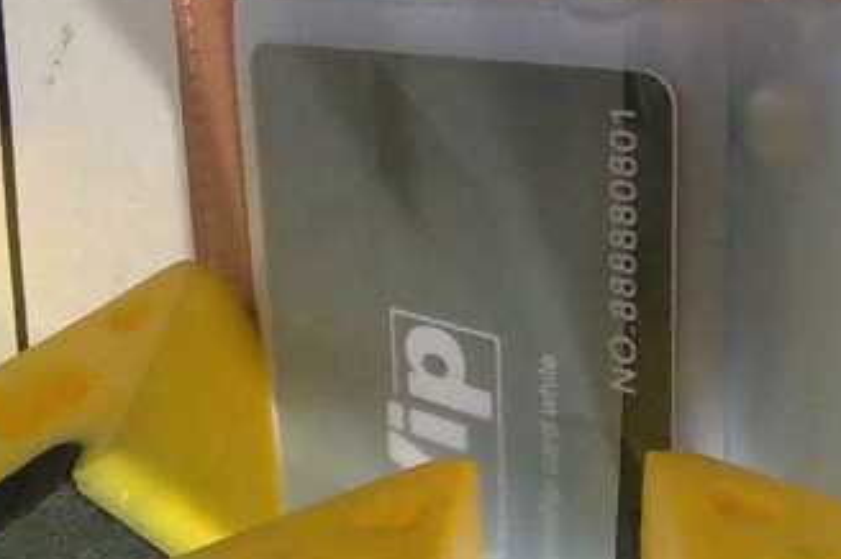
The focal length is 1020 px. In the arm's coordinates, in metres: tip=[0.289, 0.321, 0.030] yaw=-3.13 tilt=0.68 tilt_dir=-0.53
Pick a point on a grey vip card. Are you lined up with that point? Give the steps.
Grey vip card: pixel (462, 229)
Where the gripper would land, going straight down: (601, 479)
Offset right in the picture ≈ -0.015 m
Offset up in the picture ≈ 0.024 m
Picture right, in the arm's axes = (cos(yaw), sin(yaw)) = (cos(-3.13), sin(-3.13)) = (-1.000, -0.012)
Picture up, in the arm's axes = (-sin(yaw), cos(yaw)) = (0.012, -1.000)
Move = offset right * picture right + offset up * picture up = -0.015 * (-1.000, -0.012) + 0.024 * (0.012, -1.000) = (0.015, -0.024) m
New position = tip + move = (0.289, 0.321) + (0.015, -0.024) = (0.304, 0.297) m
Length of the move = sqrt(0.015^2 + (-0.024)^2) = 0.028 m
Lined up (within 0.02 m)? 0.028 >= 0.02, so no
